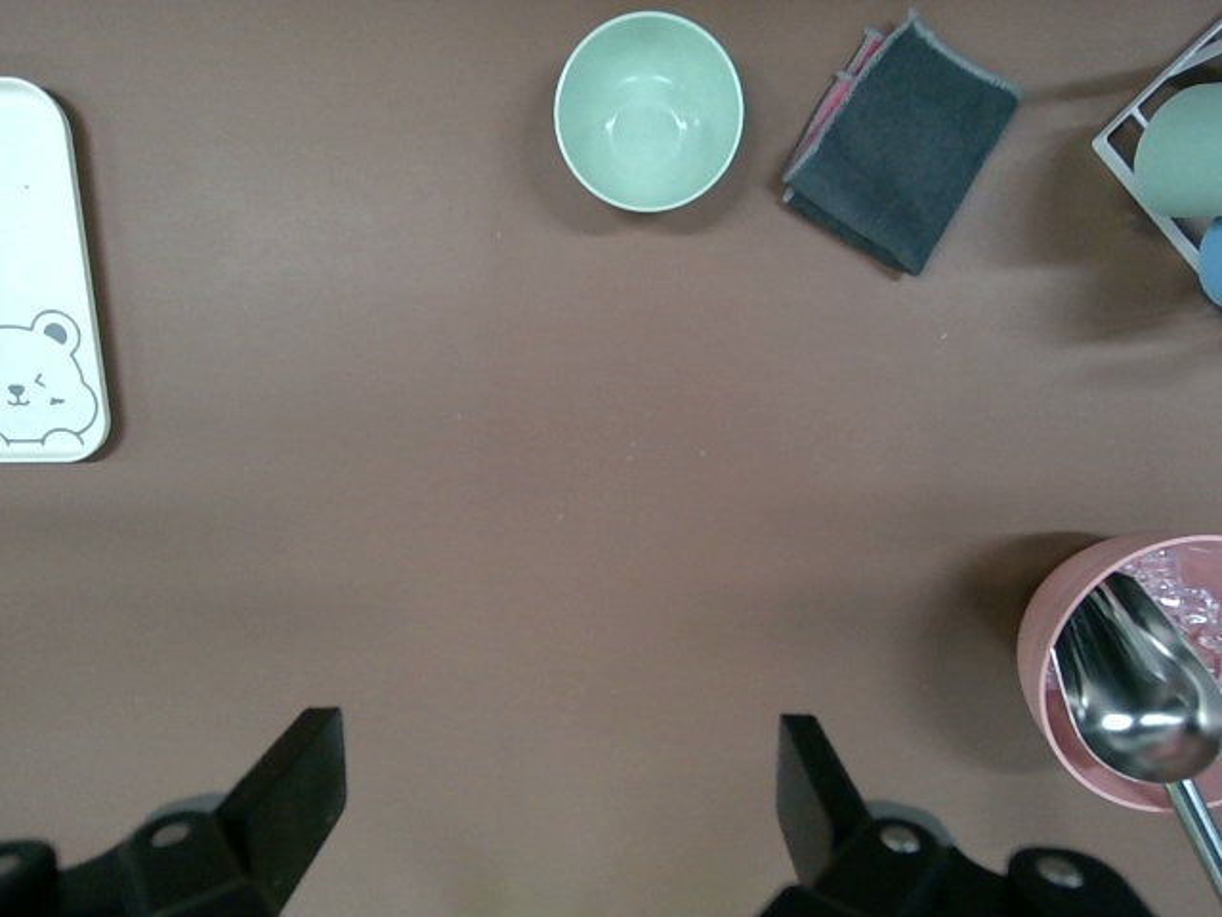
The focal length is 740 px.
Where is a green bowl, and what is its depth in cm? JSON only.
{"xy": [652, 90], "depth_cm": 49.7}
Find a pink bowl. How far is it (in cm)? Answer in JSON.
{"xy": [1083, 572], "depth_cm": 51.2}
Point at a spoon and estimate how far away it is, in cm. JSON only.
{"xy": [1142, 698], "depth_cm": 50.7}
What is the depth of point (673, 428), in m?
0.55
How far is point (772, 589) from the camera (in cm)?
57.1
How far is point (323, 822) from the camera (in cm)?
14.1
